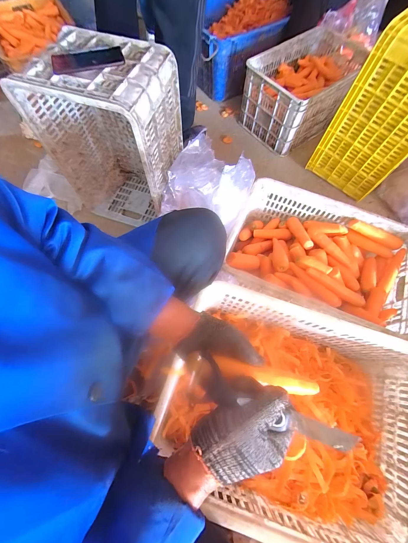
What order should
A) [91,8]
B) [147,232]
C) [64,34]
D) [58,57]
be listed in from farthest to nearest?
[91,8] → [64,34] → [58,57] → [147,232]

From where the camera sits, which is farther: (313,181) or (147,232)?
(313,181)

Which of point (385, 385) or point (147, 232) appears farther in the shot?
point (385, 385)

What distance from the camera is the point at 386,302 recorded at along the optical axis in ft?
2.242

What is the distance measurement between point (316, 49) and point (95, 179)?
1254 mm

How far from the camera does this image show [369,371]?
0.732 metres

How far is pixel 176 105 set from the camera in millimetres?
702

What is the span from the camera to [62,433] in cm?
20.7

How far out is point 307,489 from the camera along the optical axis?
1.581 feet

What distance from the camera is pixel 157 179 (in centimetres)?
73.3

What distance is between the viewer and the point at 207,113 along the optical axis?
1223 mm

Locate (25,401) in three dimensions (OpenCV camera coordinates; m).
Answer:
(-0.139, 0.102, 0.178)

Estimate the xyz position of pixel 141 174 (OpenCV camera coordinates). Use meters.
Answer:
(-0.292, -0.450, 1.064)

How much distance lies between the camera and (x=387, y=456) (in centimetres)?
60.0

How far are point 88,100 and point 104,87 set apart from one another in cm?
7.9

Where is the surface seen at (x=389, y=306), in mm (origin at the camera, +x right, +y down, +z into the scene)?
(548, 104, 677)

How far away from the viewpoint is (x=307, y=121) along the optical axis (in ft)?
3.403

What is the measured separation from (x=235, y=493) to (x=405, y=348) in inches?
19.24

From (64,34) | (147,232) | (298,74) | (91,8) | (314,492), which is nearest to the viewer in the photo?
(147,232)

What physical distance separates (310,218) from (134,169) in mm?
782

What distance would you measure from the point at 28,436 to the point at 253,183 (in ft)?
2.380

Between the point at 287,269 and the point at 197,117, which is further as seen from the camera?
the point at 197,117

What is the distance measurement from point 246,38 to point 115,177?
0.853 metres
